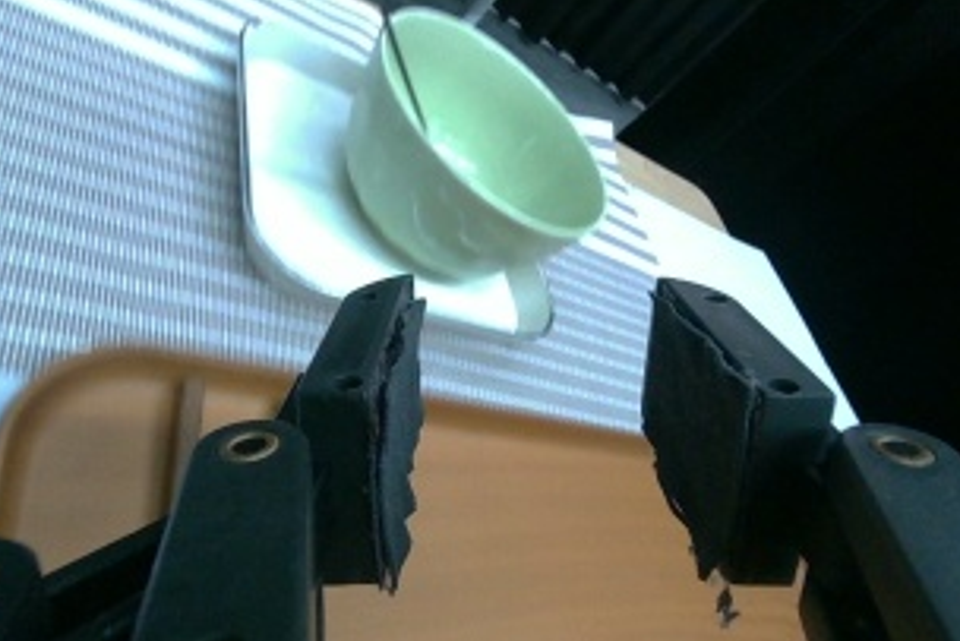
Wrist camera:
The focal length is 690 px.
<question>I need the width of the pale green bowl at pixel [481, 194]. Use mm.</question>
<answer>100</answer>
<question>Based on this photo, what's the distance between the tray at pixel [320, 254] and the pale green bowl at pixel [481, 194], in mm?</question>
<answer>72</answer>
